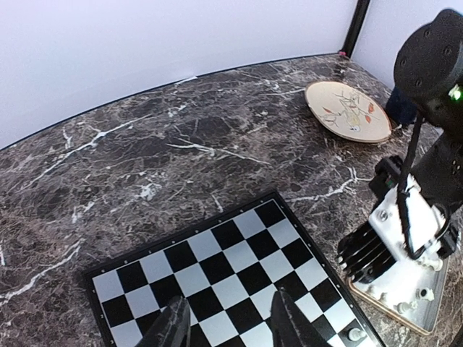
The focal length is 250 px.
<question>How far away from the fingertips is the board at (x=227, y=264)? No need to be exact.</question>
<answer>19 cm</answer>
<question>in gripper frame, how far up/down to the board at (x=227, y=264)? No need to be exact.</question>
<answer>down: 12 cm</answer>
